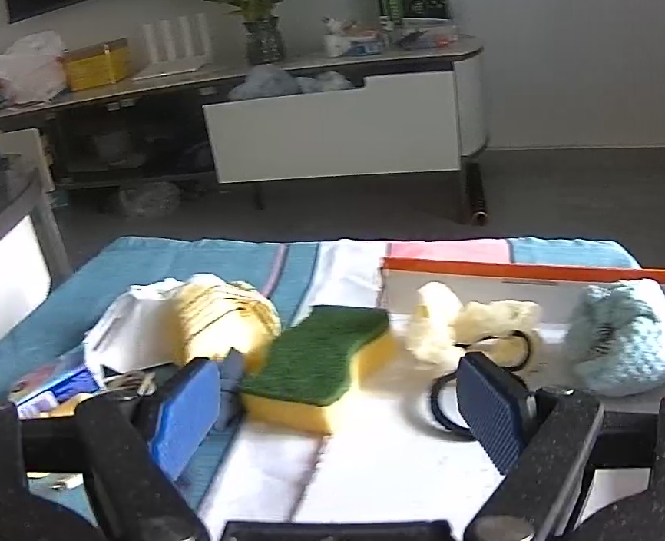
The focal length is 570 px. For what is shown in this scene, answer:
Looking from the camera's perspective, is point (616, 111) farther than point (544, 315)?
Yes

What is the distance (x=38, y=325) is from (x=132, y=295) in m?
0.147

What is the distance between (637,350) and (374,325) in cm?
16.9

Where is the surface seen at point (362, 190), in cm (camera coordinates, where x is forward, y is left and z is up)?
(168.3, -8.7, 23.6)

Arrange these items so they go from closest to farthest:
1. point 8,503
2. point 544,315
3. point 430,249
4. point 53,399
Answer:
1. point 8,503
2. point 53,399
3. point 544,315
4. point 430,249

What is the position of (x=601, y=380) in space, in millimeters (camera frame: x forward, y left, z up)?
(303, -155, -65)

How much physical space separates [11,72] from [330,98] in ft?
3.401

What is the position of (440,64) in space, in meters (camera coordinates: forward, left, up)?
(1.231, -0.246, 0.466)

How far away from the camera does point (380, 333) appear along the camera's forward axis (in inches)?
14.87

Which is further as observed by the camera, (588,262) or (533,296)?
(588,262)

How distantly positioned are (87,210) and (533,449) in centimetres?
196.4

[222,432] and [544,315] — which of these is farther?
[544,315]

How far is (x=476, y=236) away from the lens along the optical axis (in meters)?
1.367

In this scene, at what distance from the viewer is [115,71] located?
1.607m

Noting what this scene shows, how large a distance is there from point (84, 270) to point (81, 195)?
1.395 meters

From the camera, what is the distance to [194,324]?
386 millimetres

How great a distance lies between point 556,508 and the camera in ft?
0.203

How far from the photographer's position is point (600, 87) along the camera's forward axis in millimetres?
1491

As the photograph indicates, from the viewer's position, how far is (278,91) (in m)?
1.269

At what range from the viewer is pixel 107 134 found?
1.565 m

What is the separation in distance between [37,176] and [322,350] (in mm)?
664

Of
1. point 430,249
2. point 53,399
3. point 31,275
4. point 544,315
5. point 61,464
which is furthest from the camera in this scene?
point 31,275

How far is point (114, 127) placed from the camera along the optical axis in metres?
1.542
